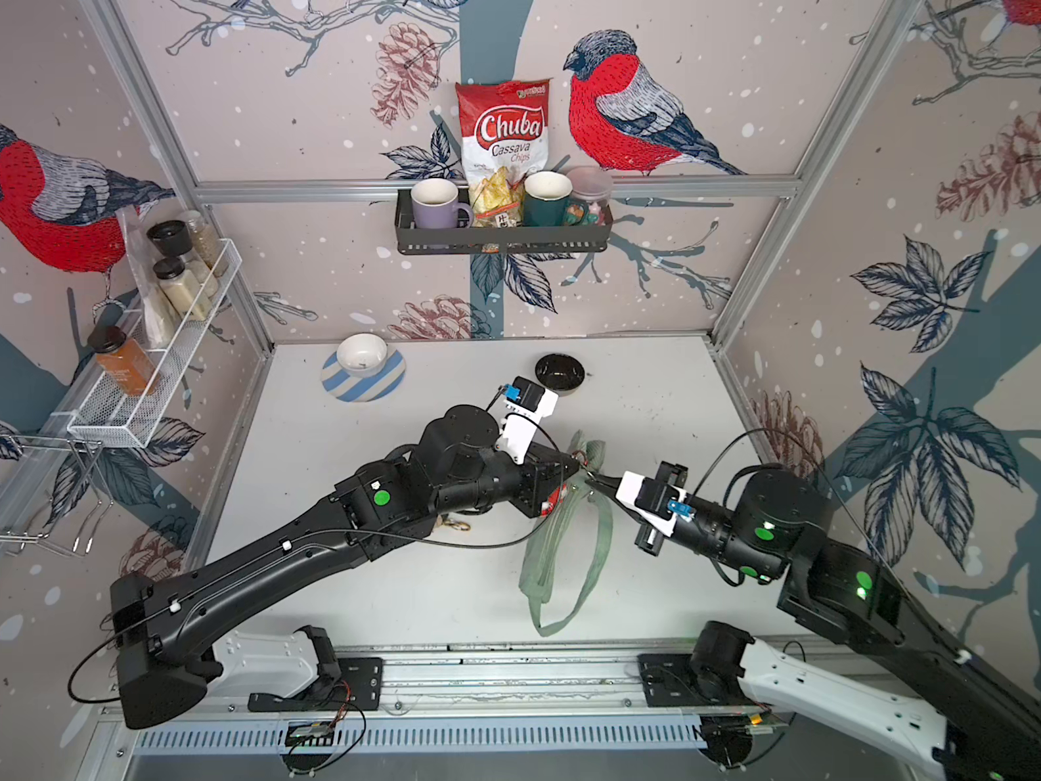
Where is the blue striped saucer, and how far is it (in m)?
(343, 385), 1.140 m
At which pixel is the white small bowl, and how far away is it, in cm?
(363, 354), 116.1 cm
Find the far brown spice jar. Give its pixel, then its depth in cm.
(213, 250), 88.0 cm
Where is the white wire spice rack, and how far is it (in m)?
(183, 305), 0.787 m
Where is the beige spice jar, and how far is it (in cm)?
(182, 288), 77.2 cm
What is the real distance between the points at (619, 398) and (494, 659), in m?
0.617
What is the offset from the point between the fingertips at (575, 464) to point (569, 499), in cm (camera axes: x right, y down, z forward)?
-0.2, 5.2, 2.8
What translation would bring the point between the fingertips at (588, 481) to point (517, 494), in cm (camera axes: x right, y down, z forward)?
-9.0, 0.6, -4.0
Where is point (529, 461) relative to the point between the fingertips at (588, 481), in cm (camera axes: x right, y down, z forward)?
-7.9, -3.5, -5.9
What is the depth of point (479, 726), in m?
0.715
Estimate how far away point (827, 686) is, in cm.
57.2
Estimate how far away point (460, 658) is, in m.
0.782
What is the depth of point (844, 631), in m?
0.424
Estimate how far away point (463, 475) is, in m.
0.468
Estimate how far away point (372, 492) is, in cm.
46.2
